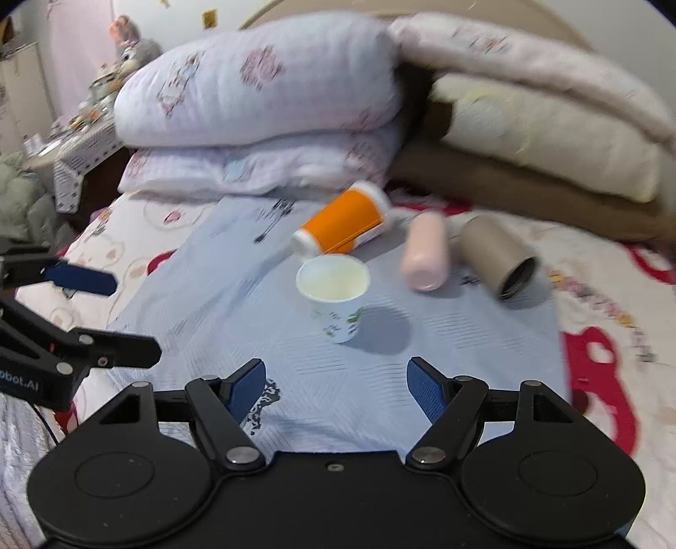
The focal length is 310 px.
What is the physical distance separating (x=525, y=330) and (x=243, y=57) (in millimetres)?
584

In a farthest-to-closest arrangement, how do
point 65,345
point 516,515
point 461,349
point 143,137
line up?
point 143,137 > point 461,349 > point 65,345 > point 516,515

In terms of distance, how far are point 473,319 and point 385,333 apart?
11.2 cm

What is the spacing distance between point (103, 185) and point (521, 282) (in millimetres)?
1463

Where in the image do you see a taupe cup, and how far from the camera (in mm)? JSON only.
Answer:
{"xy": [497, 254], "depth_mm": 344}

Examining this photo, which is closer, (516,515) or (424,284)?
(516,515)

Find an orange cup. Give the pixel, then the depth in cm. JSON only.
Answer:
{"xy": [344, 226], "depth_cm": 41.4}

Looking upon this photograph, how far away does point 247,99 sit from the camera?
430mm

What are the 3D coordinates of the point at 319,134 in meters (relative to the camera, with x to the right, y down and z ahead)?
(-0.024, -0.277, 0.495)

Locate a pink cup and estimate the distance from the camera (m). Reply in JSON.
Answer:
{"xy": [423, 254], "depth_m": 0.367}

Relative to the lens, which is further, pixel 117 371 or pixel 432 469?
pixel 117 371

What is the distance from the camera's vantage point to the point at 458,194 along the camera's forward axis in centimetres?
54.7

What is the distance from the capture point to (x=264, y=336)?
0.37 meters

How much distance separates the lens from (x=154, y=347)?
14.2 cm

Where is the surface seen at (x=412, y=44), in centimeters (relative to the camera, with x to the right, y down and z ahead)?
(13.3, -42.3, 39.5)

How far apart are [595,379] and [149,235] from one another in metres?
0.82

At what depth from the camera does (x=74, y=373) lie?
0.09m

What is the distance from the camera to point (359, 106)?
42.4cm

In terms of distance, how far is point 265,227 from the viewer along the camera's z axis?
521 mm

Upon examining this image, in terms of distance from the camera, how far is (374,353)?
13.40 inches
